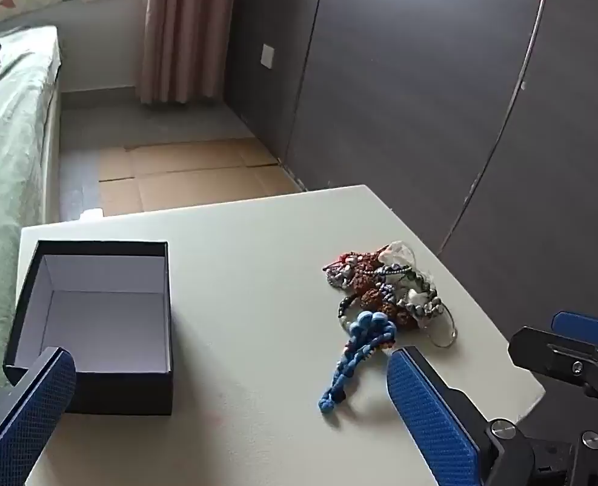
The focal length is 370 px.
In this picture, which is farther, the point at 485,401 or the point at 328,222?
the point at 328,222

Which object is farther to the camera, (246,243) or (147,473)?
(246,243)

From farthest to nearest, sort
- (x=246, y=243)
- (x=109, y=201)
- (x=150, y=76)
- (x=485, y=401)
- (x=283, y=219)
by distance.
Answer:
(x=150, y=76)
(x=109, y=201)
(x=283, y=219)
(x=246, y=243)
(x=485, y=401)

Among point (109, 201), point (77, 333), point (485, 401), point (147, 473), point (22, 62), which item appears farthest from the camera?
point (109, 201)

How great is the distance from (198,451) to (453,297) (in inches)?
11.74

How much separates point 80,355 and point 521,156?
749 millimetres

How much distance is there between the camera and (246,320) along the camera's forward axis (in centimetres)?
30.3

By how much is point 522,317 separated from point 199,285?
2.150 ft

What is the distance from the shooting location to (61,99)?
1.390 m

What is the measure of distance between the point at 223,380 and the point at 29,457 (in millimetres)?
205

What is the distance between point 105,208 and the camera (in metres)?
1.004

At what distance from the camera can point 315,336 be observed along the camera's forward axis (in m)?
0.309

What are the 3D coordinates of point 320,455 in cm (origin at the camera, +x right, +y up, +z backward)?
(2.0, -14.5, -22.8)

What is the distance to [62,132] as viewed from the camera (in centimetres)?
128.2

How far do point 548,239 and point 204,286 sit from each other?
624mm

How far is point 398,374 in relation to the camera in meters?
0.106

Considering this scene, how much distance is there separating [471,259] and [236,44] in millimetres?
1422

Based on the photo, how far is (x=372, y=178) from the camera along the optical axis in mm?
1000

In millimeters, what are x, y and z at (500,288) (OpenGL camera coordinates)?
(428, -94, -700)

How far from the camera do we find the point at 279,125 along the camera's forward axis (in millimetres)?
1386

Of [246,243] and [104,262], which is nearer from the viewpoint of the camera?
[104,262]

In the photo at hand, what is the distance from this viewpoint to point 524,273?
0.645m

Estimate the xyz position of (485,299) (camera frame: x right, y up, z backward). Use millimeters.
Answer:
(409, -119, -735)
